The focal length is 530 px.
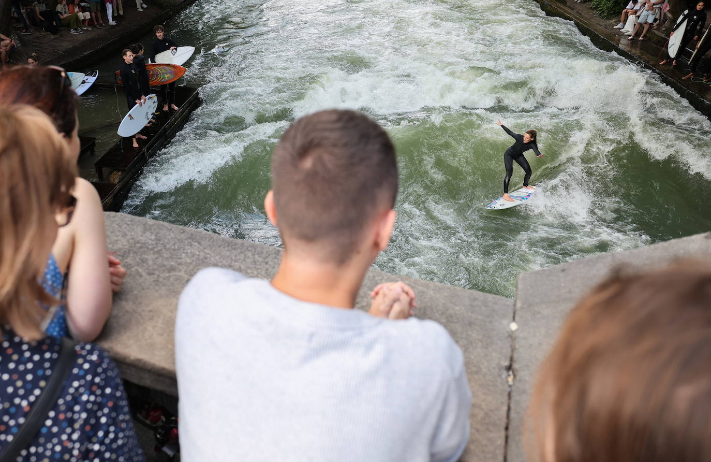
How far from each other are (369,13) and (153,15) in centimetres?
655

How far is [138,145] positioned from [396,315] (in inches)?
326

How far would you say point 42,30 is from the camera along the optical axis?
12805mm

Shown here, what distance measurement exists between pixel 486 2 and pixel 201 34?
873 centimetres

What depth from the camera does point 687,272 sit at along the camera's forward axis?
2.05ft

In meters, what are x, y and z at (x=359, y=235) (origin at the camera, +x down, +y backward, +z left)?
(0.01, -1.16, -0.01)

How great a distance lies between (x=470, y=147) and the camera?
9.11 meters

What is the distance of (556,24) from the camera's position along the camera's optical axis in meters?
15.0

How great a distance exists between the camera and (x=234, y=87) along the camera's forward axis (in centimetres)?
1149

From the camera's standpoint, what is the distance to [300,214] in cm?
115

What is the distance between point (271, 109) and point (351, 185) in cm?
982

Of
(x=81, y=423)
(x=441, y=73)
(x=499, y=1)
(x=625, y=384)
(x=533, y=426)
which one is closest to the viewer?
(x=625, y=384)

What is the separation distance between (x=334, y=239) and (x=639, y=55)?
13929 millimetres

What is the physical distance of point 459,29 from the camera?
14070 mm

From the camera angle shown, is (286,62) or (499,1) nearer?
(286,62)

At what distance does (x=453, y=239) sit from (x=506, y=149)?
2.41 meters

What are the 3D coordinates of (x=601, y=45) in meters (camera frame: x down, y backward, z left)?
(-4.79, -13.59, -6.36)

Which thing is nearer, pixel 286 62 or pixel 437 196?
pixel 437 196

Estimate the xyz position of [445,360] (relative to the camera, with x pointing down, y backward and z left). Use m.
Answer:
(0.25, -1.01, -0.17)

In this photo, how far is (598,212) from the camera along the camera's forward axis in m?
7.88

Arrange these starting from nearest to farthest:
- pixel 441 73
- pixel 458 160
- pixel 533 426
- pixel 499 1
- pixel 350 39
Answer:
pixel 533 426 → pixel 458 160 → pixel 441 73 → pixel 350 39 → pixel 499 1

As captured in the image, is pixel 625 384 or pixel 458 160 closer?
pixel 625 384

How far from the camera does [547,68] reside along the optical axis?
1166 cm
